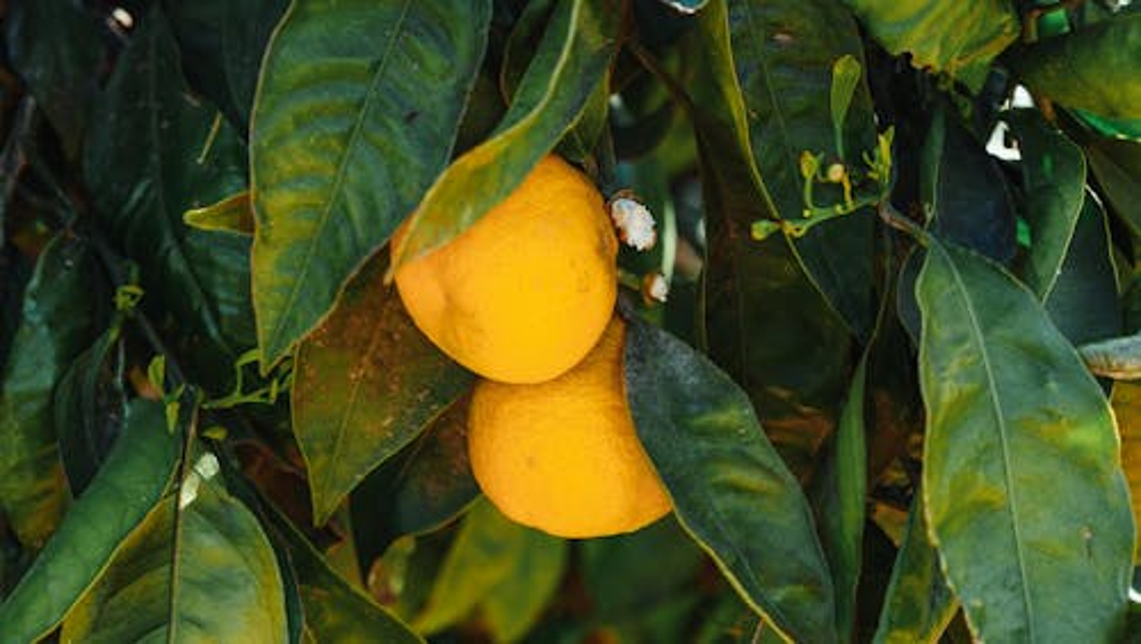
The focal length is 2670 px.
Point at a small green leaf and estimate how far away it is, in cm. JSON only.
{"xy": [366, 387], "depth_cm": 84.7}
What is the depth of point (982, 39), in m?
0.85
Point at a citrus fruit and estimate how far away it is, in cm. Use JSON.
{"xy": [521, 279], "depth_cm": 78.2}
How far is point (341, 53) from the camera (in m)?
0.79
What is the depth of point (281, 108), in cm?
78.1
